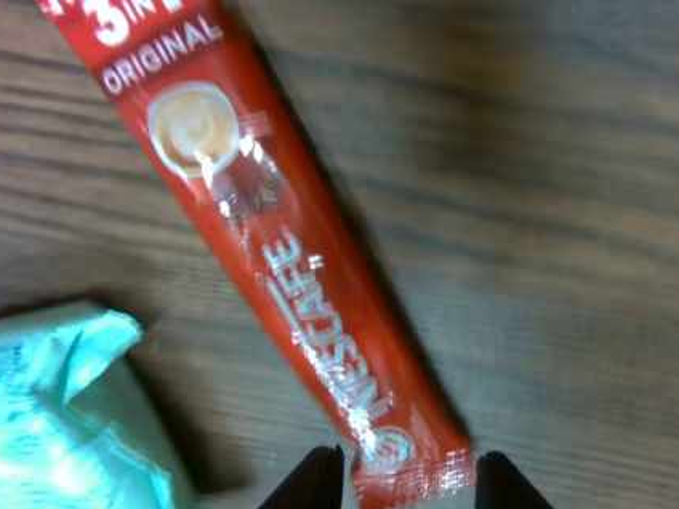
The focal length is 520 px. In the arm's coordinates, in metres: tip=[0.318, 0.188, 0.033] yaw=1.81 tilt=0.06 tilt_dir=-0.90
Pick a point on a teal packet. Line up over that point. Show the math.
Teal packet: at (50, 488)
Spot straight below the gripper: (420, 371)
Offset right in the image ≈ -0.089 m
Offset up in the image ≈ -0.026 m
Image right, in the arm's axes = (cos(yaw), sin(yaw)) = (cos(1.81), sin(1.81)) = (-0.237, 0.972)
Image up, in the arm's axes = (-sin(yaw), cos(yaw)) = (-0.972, -0.237)
Move = offset right × image right + offset up × image up = -0.089 × (-0.237, 0.972) + (-0.026) × (-0.972, -0.237) = (0.046, -0.080) m
Target = tip + move = (0.318, 0.188) + (0.046, -0.080) = (0.364, 0.108) m
Distance to move = √(0.046² + (-0.080)²) = 0.092 m
Lined up before moving (within 0.02 m)? 0.092 ≥ 0.02, so no
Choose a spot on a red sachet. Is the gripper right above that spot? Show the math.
Red sachet: at (170, 61)
Spot straight below the gripper: (420, 371)
Offset right in the image ≈ -0.047 m
Offset up in the image ≈ 0.068 m
Image right, in the arm's axes = (cos(yaw), sin(yaw)) = (cos(1.81), sin(1.81)) = (-0.237, 0.972)
Image up, in the arm's axes = (-sin(yaw), cos(yaw)) = (-0.972, -0.237)
Move = offset right × image right + offset up × image up = -0.047 × (-0.237, 0.972) + 0.068 × (-0.972, -0.237) = (-0.055, -0.062) m
Target = tip + move = (0.318, 0.188) + (-0.055, -0.062) = (0.263, 0.126) m
Distance to move = √((-0.055)² + (-0.062)²) = 0.083 m
Lined up (within 0.02 m)? 0.083 ≥ 0.02, so no
